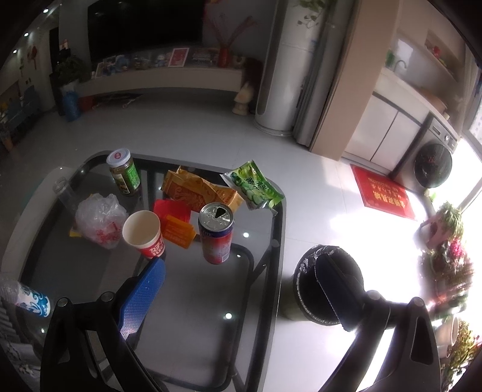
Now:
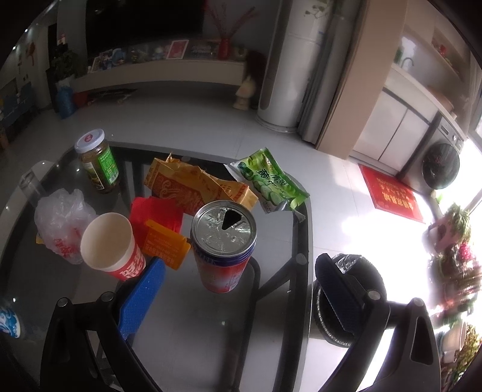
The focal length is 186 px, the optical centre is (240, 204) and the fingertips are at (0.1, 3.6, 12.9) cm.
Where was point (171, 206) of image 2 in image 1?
[183, 205]
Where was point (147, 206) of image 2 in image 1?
[166, 205]
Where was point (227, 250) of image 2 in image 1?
[217, 228]
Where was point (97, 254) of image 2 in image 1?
[135, 237]
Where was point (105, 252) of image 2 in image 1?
[141, 235]
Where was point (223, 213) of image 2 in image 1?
[216, 209]
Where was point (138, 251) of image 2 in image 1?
[161, 236]
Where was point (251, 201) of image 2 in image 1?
[238, 202]
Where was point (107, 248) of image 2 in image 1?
[142, 233]
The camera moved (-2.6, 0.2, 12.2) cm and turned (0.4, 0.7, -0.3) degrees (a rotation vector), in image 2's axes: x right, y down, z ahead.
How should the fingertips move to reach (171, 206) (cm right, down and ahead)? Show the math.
Same point in image 1: (183, 205)
Lens distortion: small
Corrected for the turn = (183, 205) rotated by (-0.4, -0.7, 0.3) degrees = (180, 206)
Disparity in x = 180 − 171 = 9 px, too small to triangulate
Depth by eye ≈ 26.5 cm
Right of the camera ≈ -10.2 cm
Down from the camera ≈ 0.2 cm
Offset = (right, down, depth) − fingertips = (-10.2, 0.2, 26.5) − (0.1, 3.6, 12.9) = (-10.3, -3.4, 13.6) cm
Between the fingers? no
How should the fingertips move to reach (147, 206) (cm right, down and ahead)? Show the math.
Same point in image 1: (166, 205)
Lens distortion: too large to triangulate
Depth by eye ≈ 25.7 cm
Right of the camera ≈ -14.1 cm
Down from the camera ≈ 0.2 cm
Offset = (right, down, depth) − fingertips = (-14.1, 0.2, 25.7) − (0.1, 3.6, 12.9) = (-14.2, -3.4, 12.8) cm
Between the fingers? no
